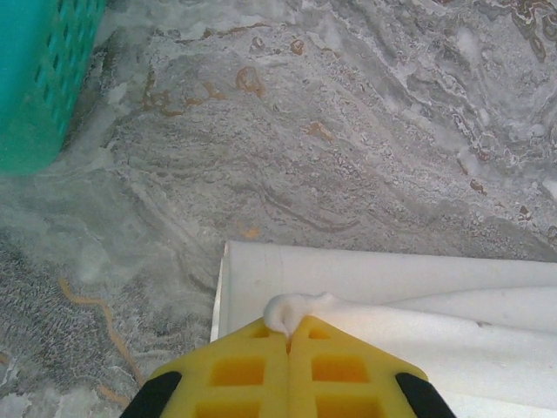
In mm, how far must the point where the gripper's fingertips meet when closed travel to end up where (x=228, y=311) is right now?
59

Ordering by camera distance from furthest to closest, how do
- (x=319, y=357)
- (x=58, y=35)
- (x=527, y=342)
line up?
(x=527, y=342) > (x=58, y=35) > (x=319, y=357)

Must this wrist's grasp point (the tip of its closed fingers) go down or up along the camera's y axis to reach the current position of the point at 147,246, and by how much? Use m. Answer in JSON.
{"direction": "up", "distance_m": 0.019}

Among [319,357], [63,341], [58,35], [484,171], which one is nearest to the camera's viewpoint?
[319,357]

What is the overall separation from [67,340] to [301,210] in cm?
11.1

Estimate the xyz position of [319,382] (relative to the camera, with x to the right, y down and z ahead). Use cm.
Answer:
(0.7, 3.1, 6.0)

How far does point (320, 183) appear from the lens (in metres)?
0.169

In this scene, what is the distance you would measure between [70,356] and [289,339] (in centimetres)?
10.4

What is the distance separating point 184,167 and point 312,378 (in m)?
0.116

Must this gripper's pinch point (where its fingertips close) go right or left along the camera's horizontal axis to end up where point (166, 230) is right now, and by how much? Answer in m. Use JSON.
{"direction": "left", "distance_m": 0.052}

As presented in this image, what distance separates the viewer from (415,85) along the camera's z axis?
0.193m

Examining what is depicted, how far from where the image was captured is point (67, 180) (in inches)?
5.58

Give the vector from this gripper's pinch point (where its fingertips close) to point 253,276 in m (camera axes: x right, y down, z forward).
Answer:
(-0.014, -0.005, 0.058)

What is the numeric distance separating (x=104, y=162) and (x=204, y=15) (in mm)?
89

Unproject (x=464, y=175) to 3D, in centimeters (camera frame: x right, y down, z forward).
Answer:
(10.2, -1.9, 19.1)

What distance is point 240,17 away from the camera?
174 mm

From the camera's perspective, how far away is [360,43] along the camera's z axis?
0.189 m

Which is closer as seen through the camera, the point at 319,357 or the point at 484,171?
the point at 319,357

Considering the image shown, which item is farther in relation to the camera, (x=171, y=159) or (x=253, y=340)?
(x=171, y=159)

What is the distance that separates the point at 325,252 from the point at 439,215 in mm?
69

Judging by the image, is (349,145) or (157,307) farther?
(349,145)

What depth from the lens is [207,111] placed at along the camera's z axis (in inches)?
6.35

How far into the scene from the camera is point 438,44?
0.664ft

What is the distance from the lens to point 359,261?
6.46 inches

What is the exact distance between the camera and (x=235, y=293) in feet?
0.485

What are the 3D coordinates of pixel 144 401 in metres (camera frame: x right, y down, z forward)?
(-0.022, 0.031, 0.055)

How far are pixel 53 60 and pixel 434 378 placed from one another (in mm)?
190
